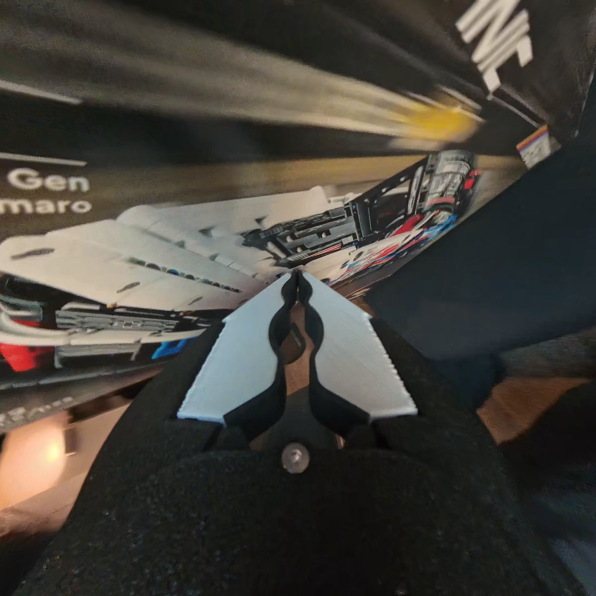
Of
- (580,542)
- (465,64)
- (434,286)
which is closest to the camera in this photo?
(465,64)

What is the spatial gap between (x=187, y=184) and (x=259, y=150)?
0.023m

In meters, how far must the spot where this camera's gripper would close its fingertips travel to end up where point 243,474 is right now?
0.115

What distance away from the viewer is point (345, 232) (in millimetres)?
134

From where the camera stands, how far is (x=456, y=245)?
0.311 m

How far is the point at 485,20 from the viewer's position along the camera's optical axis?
0.074 meters

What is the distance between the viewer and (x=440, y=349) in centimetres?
36.2

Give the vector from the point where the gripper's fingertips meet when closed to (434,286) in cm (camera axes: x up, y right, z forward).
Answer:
(0.2, 18.8, 19.2)

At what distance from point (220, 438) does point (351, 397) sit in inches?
1.36

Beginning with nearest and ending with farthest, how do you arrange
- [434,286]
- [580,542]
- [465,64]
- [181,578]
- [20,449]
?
1. [181,578]
2. [465,64]
3. [580,542]
4. [434,286]
5. [20,449]

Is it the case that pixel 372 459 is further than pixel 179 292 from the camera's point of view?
No

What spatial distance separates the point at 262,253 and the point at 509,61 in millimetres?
118

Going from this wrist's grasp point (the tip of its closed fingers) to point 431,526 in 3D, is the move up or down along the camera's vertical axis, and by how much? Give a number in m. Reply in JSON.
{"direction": "down", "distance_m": 0.053}

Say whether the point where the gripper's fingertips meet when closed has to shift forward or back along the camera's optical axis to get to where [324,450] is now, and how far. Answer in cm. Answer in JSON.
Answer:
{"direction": "back", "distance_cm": 9.9}

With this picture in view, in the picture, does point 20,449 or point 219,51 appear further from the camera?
point 20,449

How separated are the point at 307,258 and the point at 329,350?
0.068 m

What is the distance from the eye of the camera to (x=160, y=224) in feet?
0.252

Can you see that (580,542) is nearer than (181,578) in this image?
No

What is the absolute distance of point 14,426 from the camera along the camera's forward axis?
137 mm

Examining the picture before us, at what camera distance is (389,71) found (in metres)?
0.071

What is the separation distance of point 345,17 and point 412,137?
5.5 cm

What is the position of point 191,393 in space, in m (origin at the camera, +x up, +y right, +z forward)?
(-0.026, -0.029, 0.069)

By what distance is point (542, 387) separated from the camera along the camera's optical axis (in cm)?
63.9

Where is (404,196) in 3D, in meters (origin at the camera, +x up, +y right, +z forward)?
(0.054, 0.057, 0.133)

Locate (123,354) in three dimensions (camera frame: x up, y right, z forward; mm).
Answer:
(-29, -91, 130)

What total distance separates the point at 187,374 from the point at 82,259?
45 millimetres

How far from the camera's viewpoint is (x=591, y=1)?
0.088 metres
